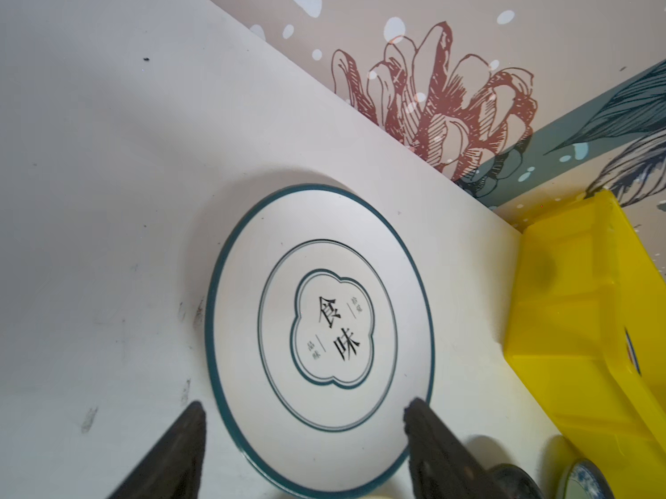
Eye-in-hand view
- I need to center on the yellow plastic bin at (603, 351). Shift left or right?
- Right, that's it.
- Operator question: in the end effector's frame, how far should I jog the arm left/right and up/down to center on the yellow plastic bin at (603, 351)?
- Move the gripper 24.6 cm right and 9.7 cm down.
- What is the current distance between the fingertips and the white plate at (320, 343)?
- Approximately 10.7 cm.
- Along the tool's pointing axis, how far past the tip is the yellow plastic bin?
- 11.7 cm in the pointing direction.
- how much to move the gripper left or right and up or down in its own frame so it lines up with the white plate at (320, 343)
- The sideways and vertical offset from the gripper's axis to the white plate at (320, 343) is 1.2 cm right and 5.8 cm down.
